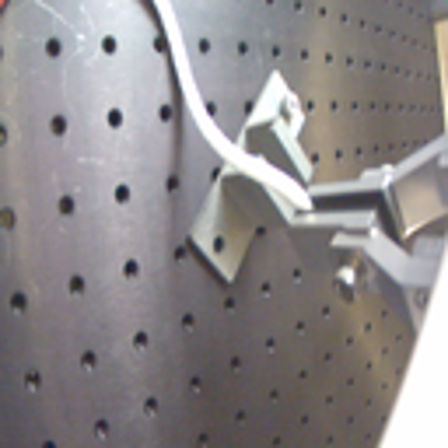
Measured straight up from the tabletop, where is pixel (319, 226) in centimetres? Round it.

It's 7 cm up.

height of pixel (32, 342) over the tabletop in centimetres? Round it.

It's 0 cm up.

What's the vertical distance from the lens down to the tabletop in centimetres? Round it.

The camera is at 15 cm.

